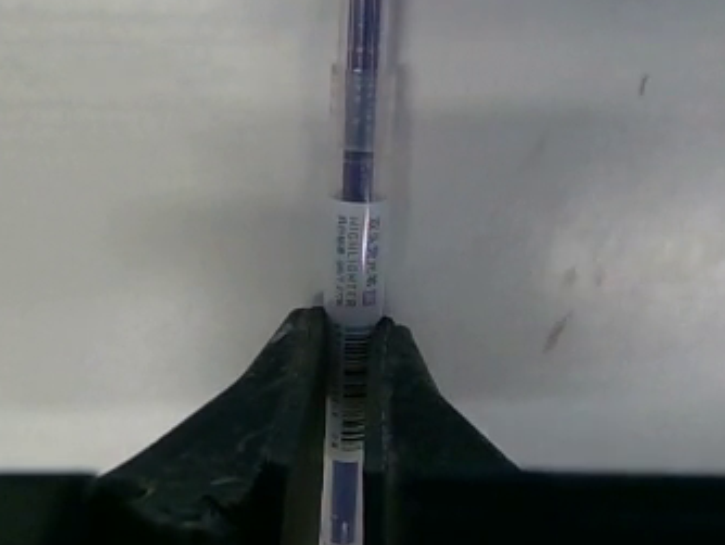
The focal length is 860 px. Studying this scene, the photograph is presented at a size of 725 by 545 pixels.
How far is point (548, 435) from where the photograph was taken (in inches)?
6.59

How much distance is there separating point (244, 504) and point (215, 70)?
0.288 ft

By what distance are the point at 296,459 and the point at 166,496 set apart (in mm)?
18

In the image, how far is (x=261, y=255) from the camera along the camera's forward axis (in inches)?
5.97

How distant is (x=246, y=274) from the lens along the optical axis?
0.502 feet

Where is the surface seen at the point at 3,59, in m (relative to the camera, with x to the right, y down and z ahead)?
(-0.058, -0.034, 0.137)

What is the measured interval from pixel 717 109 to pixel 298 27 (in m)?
0.072

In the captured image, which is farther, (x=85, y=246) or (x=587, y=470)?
(x=587, y=470)

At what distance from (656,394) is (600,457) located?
17 millimetres

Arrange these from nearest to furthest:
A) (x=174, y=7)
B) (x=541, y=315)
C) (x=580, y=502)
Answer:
(x=580, y=502) → (x=174, y=7) → (x=541, y=315)

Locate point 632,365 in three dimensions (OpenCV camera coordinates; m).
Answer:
(0.052, 0.018, 0.162)

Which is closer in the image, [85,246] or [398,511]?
[398,511]

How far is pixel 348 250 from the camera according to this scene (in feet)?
0.478

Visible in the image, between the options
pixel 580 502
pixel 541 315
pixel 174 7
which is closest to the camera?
pixel 580 502

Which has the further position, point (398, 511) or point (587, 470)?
point (587, 470)

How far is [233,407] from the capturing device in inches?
3.96

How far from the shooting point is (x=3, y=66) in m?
0.138

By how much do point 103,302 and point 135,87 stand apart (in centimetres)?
4.0

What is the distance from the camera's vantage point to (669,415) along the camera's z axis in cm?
16.7

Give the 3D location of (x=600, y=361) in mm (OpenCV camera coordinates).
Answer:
(45, 17, 161)

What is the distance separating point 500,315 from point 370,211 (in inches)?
1.29

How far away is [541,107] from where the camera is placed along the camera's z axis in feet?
0.466

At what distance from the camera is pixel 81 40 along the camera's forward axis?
0.448ft
